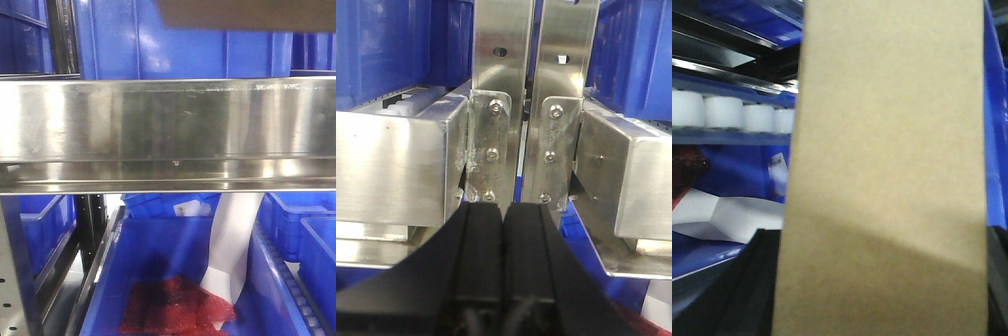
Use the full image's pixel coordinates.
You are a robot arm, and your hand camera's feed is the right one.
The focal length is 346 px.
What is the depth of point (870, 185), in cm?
9.1
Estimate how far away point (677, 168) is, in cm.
74.9
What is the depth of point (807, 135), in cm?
9.3
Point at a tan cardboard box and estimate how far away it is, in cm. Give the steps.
Pixel: (885, 140)
Opposite edges: (790, 168), (984, 168)
Apparent span = 984 − 790 = 194 px
Physical span ≈ 5.1 cm
Depth = focal length × physical span ÷ apparent span = 346 × 5.1 ÷ 194 = 9.1 cm
